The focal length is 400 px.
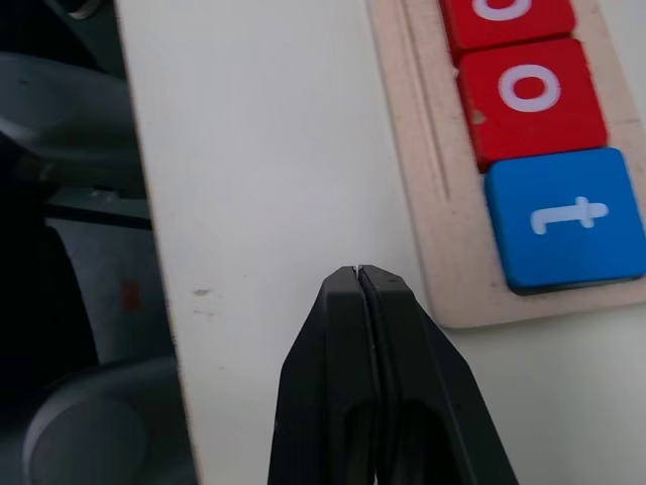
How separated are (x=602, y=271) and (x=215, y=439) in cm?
10.5

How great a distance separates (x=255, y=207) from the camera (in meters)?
0.12

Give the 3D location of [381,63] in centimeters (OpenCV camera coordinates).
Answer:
(1.8, -5.0, 11.3)

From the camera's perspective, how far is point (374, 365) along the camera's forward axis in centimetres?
6.3

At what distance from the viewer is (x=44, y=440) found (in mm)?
231

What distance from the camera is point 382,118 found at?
0.382 feet

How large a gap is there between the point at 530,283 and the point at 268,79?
0.09 meters

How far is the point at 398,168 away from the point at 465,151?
0.060ft

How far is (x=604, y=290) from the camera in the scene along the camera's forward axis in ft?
0.31

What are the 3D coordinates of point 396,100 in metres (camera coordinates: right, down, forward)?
(0.022, -0.039, 0.110)

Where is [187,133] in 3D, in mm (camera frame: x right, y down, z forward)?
(-41, -33, 124)

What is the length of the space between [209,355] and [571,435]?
0.09 meters

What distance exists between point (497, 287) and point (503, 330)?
13 millimetres

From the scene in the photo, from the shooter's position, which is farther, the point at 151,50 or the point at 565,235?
the point at 151,50

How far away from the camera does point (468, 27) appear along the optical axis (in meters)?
0.10

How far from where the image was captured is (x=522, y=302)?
0.314 ft

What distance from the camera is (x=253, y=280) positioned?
0.371ft

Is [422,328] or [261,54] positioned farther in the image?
[261,54]

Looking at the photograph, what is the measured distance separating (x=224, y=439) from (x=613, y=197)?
115mm

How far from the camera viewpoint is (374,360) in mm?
64
